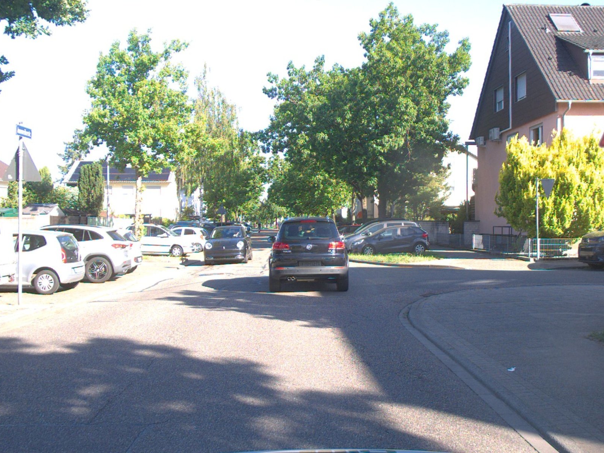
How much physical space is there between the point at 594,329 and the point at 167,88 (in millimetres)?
24530

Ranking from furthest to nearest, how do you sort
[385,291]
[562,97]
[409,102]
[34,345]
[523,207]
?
[409,102] → [562,97] → [523,207] → [385,291] → [34,345]

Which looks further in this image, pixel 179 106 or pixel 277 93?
pixel 277 93

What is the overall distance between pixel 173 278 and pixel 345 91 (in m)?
17.8

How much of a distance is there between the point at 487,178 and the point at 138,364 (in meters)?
33.5

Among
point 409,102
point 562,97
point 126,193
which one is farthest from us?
point 126,193

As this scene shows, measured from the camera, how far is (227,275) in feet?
63.0

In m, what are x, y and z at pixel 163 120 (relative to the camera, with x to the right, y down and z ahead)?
(-6.35, -4.63, 28.04)

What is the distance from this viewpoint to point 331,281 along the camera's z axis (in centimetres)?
1362

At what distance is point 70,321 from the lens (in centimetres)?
1021

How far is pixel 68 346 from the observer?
808 cm

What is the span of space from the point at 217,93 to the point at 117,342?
40299 mm

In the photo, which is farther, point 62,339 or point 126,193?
point 126,193

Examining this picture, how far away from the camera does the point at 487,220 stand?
37.4 m

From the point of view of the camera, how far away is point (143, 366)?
6702mm

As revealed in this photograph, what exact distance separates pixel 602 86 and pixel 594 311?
2198cm

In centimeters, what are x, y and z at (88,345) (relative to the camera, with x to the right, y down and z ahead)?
(-279, 149, 804)

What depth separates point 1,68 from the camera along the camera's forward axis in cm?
1342

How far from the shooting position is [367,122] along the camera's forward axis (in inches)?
1456

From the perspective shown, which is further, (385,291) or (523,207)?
(523,207)

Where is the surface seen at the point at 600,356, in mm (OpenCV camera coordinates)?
(3323, 1377, 6730)

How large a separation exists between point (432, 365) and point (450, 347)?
38.9 inches

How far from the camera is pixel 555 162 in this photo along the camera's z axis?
22.9m
